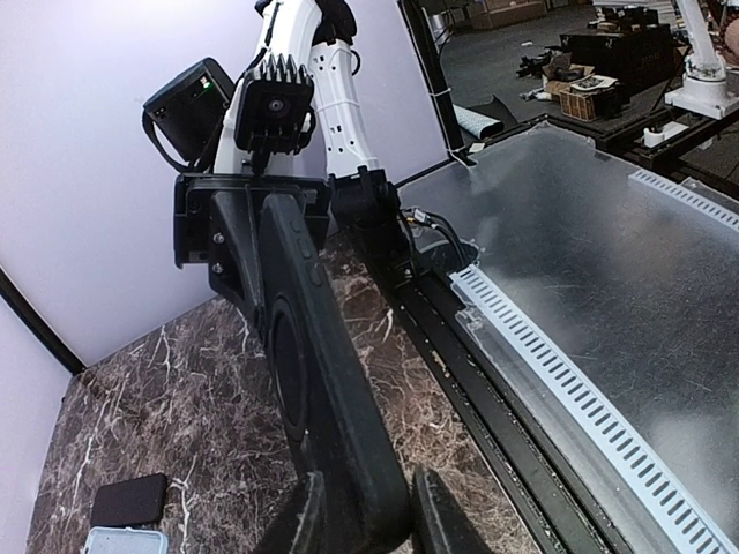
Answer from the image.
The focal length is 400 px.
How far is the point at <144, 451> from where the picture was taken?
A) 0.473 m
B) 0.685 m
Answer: A
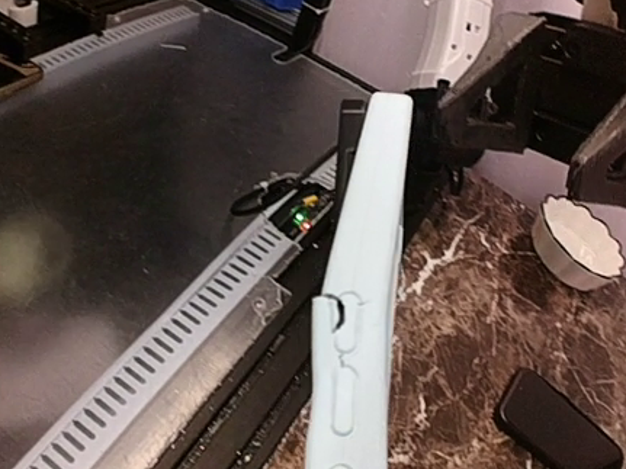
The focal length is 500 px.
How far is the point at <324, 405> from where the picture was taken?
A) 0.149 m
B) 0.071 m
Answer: B
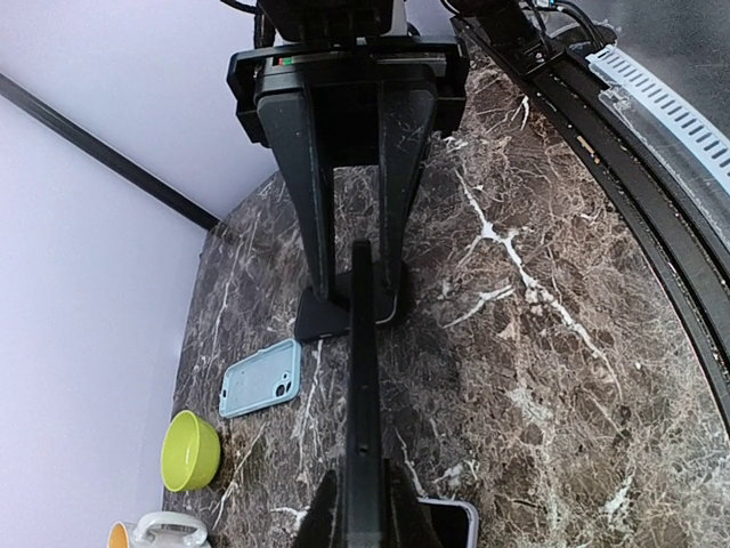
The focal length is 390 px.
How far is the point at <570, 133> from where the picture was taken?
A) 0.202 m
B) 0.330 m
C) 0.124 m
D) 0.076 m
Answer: B
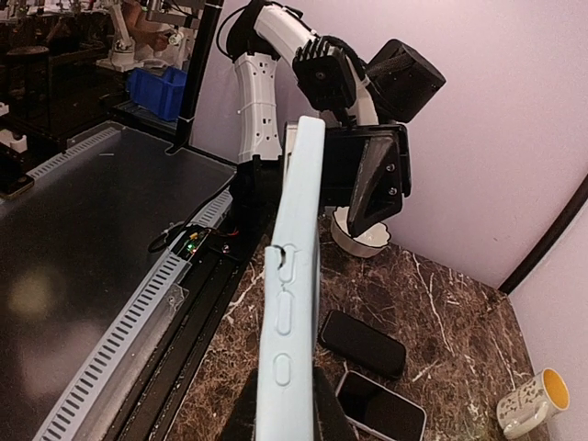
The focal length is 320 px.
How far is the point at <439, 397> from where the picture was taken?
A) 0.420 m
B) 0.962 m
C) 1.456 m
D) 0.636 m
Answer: A
